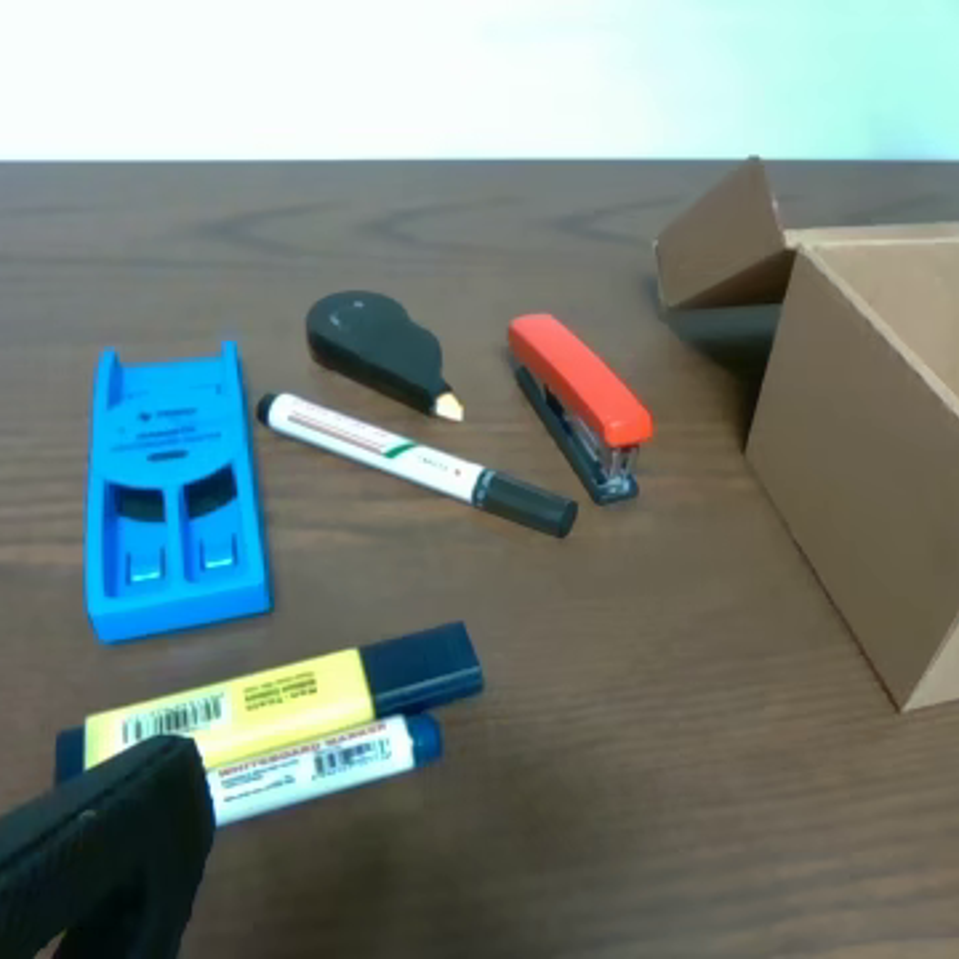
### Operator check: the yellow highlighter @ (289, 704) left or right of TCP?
Left.

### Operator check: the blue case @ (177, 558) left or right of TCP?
Left.

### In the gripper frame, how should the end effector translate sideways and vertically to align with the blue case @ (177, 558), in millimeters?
136 mm left; 72 mm down.

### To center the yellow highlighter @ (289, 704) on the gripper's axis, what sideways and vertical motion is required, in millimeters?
88 mm left; 93 mm down.

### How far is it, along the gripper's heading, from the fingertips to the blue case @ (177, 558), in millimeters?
167 mm.

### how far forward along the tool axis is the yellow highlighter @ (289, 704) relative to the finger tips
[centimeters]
12.1 cm.

